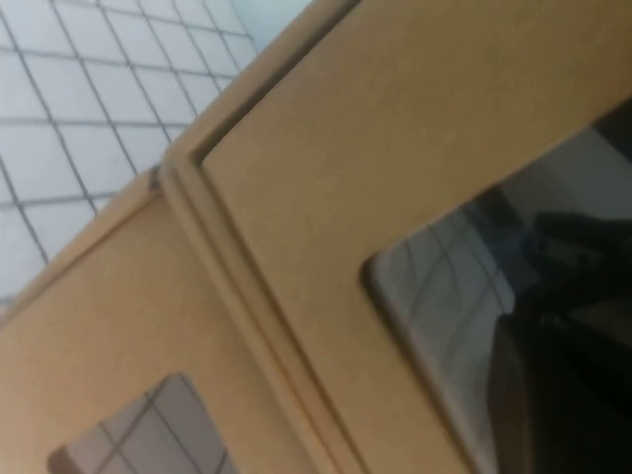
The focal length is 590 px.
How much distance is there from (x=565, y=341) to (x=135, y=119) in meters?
0.382

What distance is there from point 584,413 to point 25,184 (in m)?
0.325

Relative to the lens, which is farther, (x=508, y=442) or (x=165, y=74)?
(x=165, y=74)

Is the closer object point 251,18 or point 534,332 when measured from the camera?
point 534,332

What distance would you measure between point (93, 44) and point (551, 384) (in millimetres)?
435

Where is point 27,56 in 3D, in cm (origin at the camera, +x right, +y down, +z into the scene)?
(-18.0, -12.0, 38.7)

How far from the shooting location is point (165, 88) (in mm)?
475

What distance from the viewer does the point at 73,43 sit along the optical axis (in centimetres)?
42.6

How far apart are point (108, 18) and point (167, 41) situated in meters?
0.056

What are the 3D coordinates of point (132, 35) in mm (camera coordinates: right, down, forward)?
(-140, -167, 482)

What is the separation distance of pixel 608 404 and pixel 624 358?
0.014m

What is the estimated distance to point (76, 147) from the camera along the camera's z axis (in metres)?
0.375

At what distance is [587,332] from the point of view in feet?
0.344

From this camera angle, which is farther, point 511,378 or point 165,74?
point 165,74

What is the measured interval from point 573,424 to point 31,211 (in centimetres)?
31.4

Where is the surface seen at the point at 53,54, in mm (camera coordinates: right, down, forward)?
(-171, -127, 404)

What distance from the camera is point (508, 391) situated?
0.345 feet

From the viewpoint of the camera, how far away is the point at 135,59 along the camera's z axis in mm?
466

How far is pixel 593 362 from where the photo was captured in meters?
0.095

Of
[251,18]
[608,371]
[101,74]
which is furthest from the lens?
[251,18]

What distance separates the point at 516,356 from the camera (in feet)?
0.326

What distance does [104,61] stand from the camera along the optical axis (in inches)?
17.25

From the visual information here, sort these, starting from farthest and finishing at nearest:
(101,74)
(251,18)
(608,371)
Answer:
1. (251,18)
2. (101,74)
3. (608,371)
